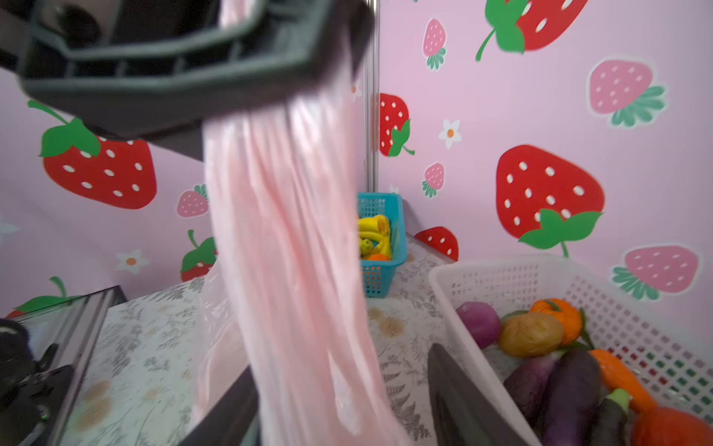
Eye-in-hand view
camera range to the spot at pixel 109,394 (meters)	0.373
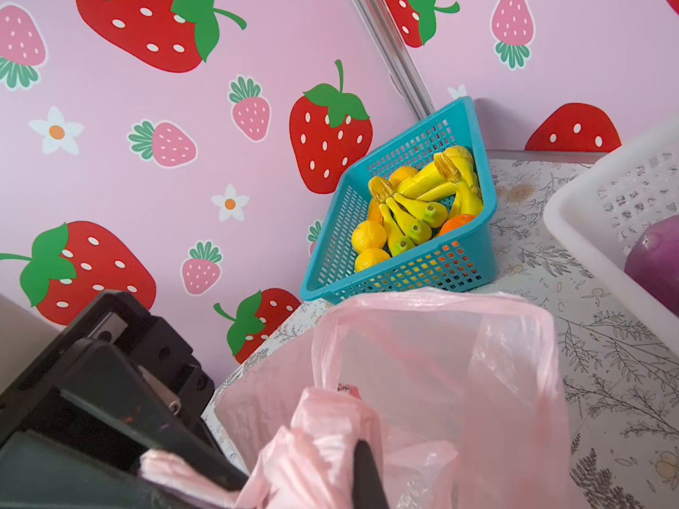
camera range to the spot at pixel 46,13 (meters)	0.507
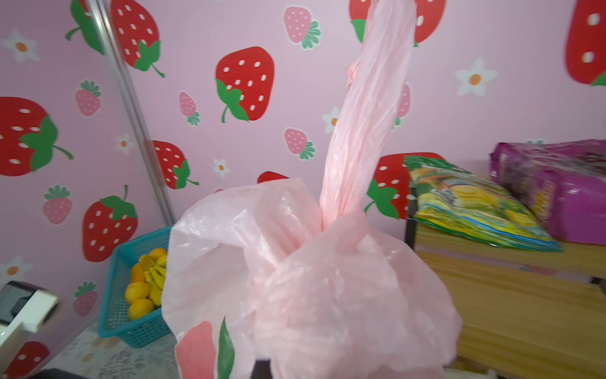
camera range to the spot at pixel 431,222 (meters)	0.286
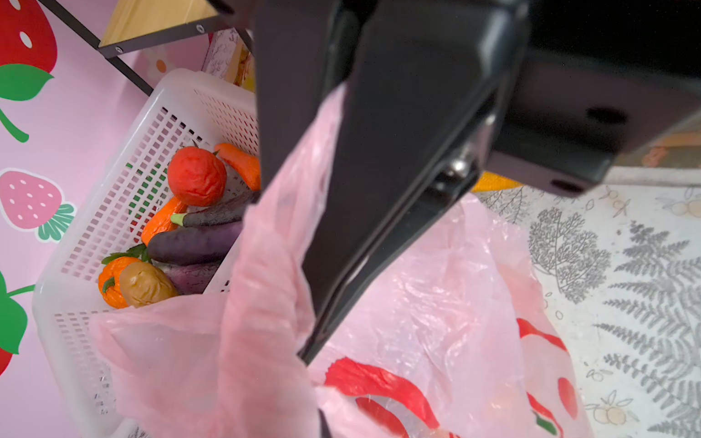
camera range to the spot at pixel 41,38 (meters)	0.353
